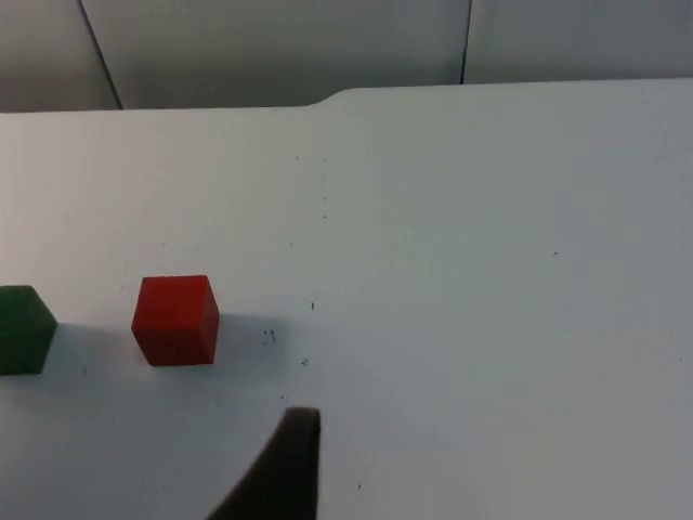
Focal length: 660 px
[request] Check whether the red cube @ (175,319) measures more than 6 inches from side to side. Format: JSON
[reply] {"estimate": false}
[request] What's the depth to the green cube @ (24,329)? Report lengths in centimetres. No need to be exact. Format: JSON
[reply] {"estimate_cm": 49}
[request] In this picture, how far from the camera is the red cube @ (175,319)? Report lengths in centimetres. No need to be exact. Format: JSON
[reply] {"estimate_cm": 48}
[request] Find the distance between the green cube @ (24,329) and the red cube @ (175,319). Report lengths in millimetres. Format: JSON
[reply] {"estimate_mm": 114}
